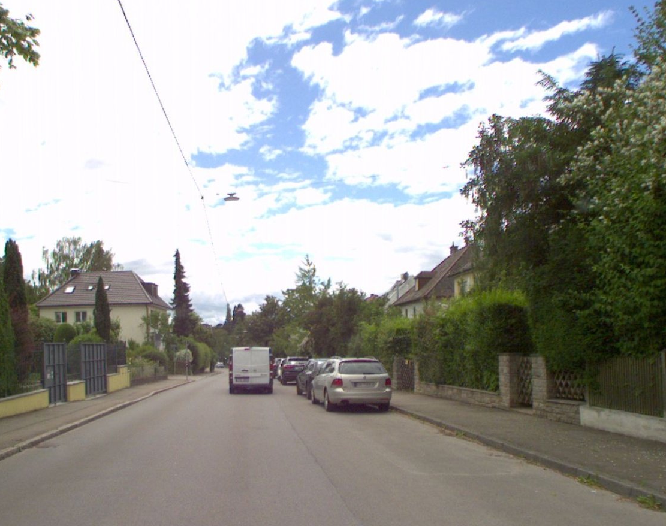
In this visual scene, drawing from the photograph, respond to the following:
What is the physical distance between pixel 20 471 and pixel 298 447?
4311mm

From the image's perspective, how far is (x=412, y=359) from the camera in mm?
20227

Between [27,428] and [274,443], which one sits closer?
[274,443]

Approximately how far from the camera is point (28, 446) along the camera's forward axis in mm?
9515

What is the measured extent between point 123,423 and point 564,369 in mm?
9574

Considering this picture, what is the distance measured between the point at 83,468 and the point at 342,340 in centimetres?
2900

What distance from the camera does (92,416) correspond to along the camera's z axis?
45.8 ft

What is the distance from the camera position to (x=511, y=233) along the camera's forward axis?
1282 centimetres

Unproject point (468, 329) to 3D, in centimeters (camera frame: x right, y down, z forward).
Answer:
(330, 176, 1548)

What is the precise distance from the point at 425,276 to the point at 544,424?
1799 inches

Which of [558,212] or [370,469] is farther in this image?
[558,212]

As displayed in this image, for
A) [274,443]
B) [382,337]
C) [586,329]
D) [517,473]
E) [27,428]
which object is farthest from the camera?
[382,337]

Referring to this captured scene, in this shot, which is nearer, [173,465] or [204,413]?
[173,465]

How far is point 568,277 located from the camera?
35.4 ft

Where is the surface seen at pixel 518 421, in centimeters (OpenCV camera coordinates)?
(345, 306, 1159)

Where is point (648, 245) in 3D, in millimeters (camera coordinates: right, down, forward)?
(4306, -156, 9148)

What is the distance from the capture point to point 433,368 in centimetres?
1837

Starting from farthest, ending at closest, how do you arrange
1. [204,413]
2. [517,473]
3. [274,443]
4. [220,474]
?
1. [204,413]
2. [274,443]
3. [517,473]
4. [220,474]

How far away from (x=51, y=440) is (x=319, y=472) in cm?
614

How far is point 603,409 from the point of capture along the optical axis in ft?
33.7

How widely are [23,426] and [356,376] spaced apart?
8.25 m

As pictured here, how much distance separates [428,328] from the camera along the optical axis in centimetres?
1885

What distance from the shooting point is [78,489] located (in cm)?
614
